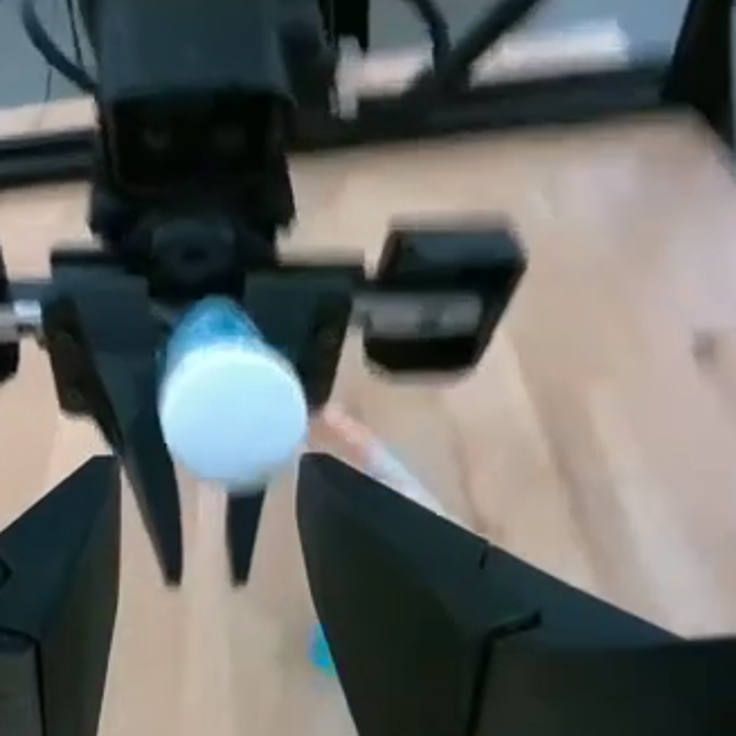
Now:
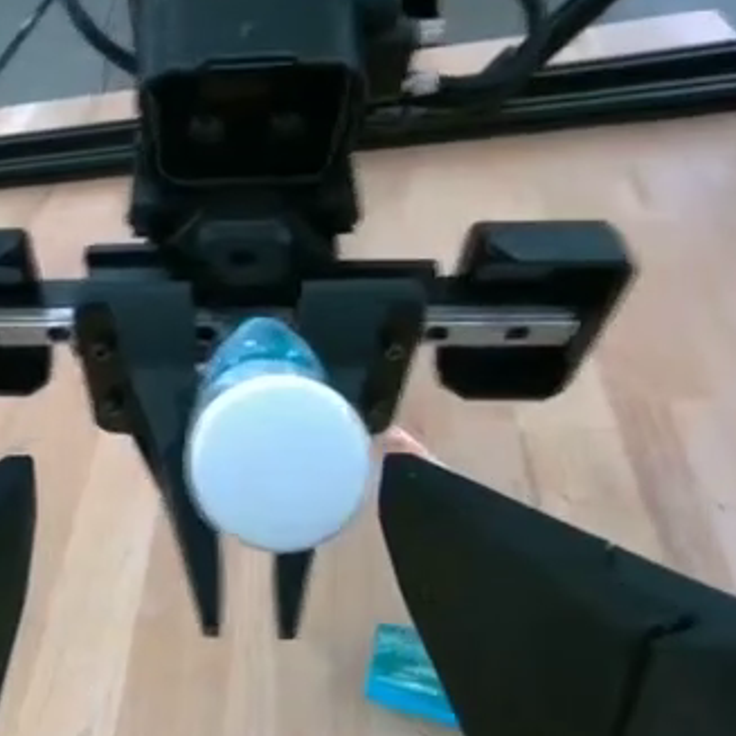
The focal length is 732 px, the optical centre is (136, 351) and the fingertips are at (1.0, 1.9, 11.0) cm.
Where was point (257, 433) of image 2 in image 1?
[219, 400]
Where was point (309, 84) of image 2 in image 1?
[246, 102]
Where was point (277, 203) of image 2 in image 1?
[221, 207]
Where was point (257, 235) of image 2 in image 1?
[205, 235]
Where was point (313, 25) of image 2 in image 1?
[249, 56]
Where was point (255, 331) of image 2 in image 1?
[208, 316]
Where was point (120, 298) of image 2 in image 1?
[83, 293]
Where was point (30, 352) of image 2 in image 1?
[0, 346]
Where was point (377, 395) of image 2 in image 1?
[312, 374]
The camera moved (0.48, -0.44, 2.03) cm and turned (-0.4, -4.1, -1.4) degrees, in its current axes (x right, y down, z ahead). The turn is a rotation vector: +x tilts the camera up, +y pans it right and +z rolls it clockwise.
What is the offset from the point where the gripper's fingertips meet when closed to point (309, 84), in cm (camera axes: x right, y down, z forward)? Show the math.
Match in image 1: (246, 102)
Lens distortion: small
Without the rotation = (246, 102) rotated by (0.4, 4.1, 1.4) degrees = (307, 96)
Parallax in y = 96 − 84 = 12 px
Pixels from centre = 96 − 351 = -255 px
Depth = (focal length × move down − pixels from centre × move ahead) ÷ parallax = (732 × (-0.44) − (-255) × 2.03) ÷ 12 = (-322.08 − (-517.65)) ÷ 12 = 195.57 ÷ 12 = 16.3 cm
Right of the camera = (x − centre x) × depth ÷ focal length = (309 − 136) × 16.3 ÷ 732 = 3.9 cm
Down from the camera = (y − centre y) × depth ÷ focal length = (84 − 351) × 16.3 ÷ 732 = -5.9 cm
From the fingertips = (right, down, depth) − fingertips = (3.9, -5.9, 16.3) − (1.0, 1.9, 11.0) = (2.9, -7.8, 5.3) cm
Would the fingertips close on that exact spot? no
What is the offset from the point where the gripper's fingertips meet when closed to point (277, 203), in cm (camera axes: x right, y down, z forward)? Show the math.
Match in image 1: (221, 207)
Lens distortion: small
Without the rotation = (221, 207) rotated by (0.4, 4.1, 1.4) degrees = (278, 203)
Parallax in x = 278 − 277 = 1 px, too small to triangulate
Estimated depth ≈ 19.2 cm
Right of the camera = (x − centre x) × depth ÷ focal length = (277 − 136) × 19.2 ÷ 732 = 3.7 cm
Down from the camera = (y − centre y) × depth ÷ focal length = (203 − 351) × 19.2 ÷ 732 = -3.9 cm
From the fingertips = (right, down, depth) − fingertips = (3.7, -3.9, 19.2) − (1.0, 1.9, 11.0) = (2.7, -5.8, 8.2) cm
Would the fingertips close on that exact spot? no
